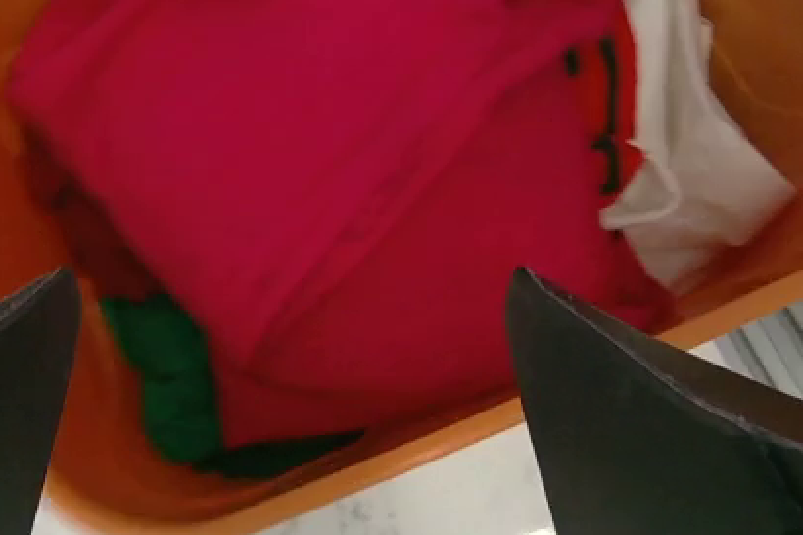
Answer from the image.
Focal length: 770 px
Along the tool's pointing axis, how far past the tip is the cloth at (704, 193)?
5.6 inches
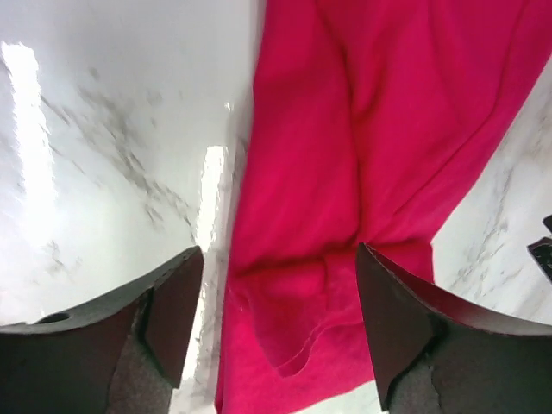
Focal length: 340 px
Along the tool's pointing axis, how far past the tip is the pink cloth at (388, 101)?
3.4 inches
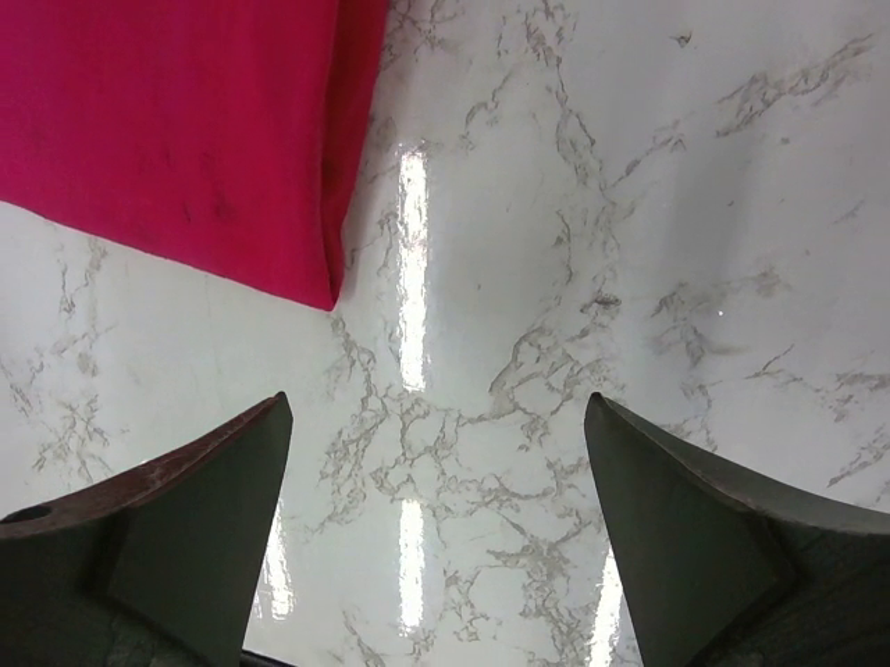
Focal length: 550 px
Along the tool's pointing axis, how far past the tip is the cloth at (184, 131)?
3.4 inches
